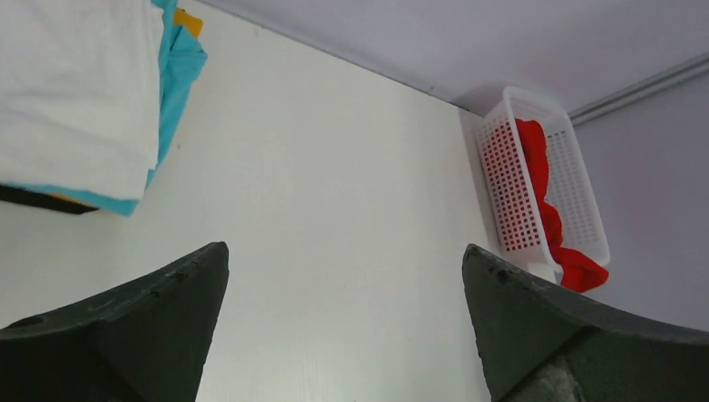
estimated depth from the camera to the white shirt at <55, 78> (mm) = 286
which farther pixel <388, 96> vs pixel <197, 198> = pixel <388, 96>
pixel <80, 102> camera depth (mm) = 294
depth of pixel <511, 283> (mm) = 104
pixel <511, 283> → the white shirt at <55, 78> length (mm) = 342
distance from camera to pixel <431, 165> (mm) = 685
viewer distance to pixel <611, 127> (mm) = 849
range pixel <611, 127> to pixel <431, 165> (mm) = 464
